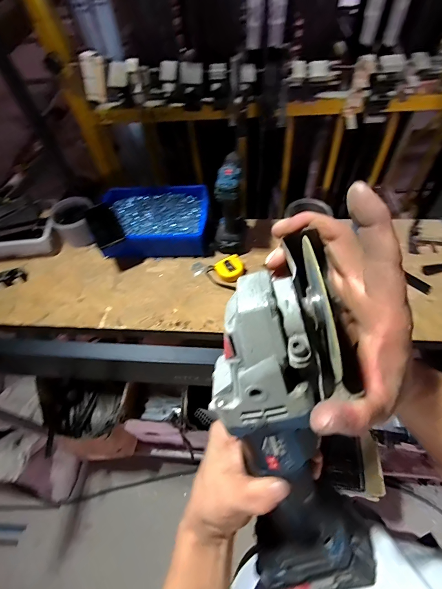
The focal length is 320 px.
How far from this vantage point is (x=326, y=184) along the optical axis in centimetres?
109.0

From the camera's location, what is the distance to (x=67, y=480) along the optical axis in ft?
4.48

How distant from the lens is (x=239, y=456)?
0.28 m

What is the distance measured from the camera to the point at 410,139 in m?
1.79

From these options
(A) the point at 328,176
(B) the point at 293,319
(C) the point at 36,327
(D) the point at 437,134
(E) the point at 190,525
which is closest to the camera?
(B) the point at 293,319

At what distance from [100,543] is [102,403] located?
24.06 inches

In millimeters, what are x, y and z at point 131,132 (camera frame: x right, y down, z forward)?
(-276, -501, 997)

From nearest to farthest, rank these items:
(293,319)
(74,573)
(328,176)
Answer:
(293,319) < (328,176) < (74,573)

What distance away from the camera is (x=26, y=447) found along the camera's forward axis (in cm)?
122.0

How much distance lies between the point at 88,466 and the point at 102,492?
125 millimetres

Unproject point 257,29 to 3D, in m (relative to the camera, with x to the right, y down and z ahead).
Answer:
(0.093, -0.680, 0.824)

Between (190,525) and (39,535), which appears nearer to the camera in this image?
(190,525)

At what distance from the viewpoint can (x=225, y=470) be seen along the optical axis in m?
0.27

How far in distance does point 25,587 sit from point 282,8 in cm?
212.0

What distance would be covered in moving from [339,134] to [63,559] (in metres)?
1.86

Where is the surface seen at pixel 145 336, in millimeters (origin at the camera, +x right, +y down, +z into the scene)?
(-178, 98, 756)

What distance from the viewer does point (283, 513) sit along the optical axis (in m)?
0.28

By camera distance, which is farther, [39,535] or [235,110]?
[39,535]

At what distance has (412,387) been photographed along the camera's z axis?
24.4 centimetres

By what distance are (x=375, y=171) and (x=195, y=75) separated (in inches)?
25.29

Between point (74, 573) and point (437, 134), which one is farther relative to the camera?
point (437, 134)

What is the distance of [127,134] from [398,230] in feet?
2.76

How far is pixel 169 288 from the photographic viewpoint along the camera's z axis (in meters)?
0.82
